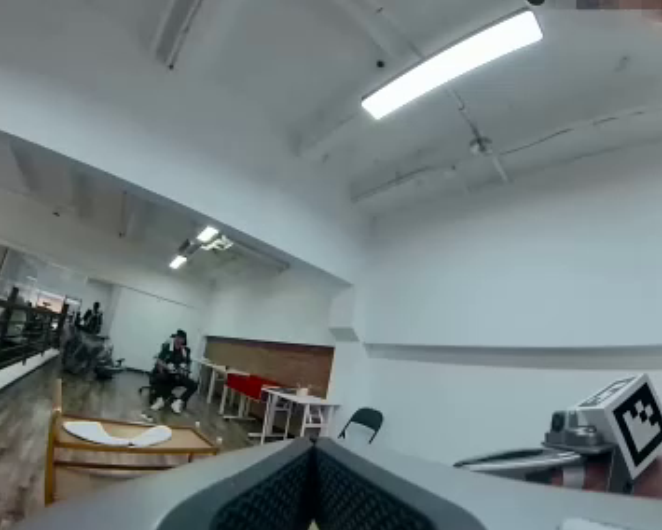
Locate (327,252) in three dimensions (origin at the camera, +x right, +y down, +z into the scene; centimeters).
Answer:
(-3.9, -13.6, 308.3)

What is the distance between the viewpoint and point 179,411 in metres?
3.569

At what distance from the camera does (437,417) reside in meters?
2.234

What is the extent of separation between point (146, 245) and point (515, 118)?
7174mm

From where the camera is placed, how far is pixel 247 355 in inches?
200.51

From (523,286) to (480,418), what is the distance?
1150 mm

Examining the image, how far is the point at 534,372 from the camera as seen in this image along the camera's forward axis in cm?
185.0

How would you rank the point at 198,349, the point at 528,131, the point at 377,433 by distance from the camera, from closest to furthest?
1. the point at 528,131
2. the point at 377,433
3. the point at 198,349

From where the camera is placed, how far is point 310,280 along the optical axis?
4386 mm

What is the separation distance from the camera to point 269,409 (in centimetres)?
326.5

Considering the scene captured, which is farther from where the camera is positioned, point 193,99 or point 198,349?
point 198,349

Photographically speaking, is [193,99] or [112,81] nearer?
[112,81]

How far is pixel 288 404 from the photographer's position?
3296 millimetres

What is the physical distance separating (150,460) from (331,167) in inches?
139.05

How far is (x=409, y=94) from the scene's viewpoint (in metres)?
1.778

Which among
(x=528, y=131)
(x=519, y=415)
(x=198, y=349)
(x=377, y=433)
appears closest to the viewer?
(x=519, y=415)

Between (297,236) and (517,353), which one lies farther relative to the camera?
(297,236)

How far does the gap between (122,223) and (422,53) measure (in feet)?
21.394

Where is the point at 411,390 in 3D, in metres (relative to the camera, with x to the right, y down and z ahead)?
(0.798, 1.207, 2.519)

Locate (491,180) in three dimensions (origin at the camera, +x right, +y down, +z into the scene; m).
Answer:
(1.609, -0.882, 2.648)

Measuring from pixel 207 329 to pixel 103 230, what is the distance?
139.17 inches

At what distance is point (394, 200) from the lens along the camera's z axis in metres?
3.388

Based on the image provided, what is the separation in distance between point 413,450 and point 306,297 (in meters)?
2.660
